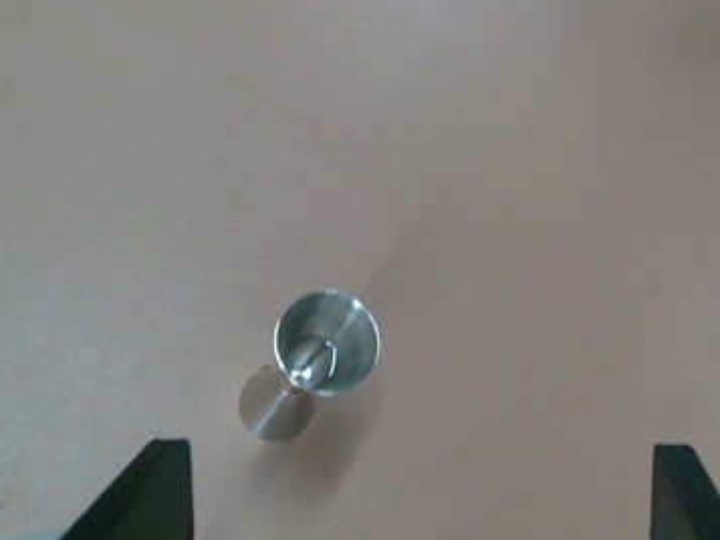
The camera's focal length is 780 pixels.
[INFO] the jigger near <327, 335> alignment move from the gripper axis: 5.7 cm left, 3.3 cm down
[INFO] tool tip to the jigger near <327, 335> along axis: 19.1 cm
